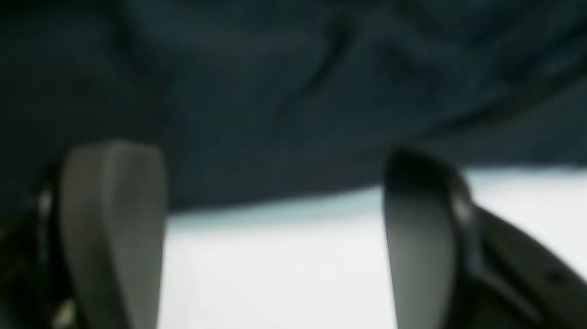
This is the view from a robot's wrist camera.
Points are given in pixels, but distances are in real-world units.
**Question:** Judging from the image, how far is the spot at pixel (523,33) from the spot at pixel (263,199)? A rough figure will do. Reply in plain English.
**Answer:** Roughly 0.11 metres.

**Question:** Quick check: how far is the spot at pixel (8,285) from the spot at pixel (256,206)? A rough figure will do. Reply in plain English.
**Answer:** 0.10 metres

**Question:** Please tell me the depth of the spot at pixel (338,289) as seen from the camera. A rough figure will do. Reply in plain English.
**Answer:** It's 0.16 metres away.

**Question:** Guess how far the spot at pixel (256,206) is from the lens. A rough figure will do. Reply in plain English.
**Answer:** It's roughly 0.16 metres from the lens.

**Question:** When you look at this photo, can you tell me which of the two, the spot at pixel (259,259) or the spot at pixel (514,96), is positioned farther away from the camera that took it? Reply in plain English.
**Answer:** The spot at pixel (514,96), it's more distant.

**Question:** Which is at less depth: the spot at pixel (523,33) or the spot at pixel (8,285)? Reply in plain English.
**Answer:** The spot at pixel (8,285), I think.

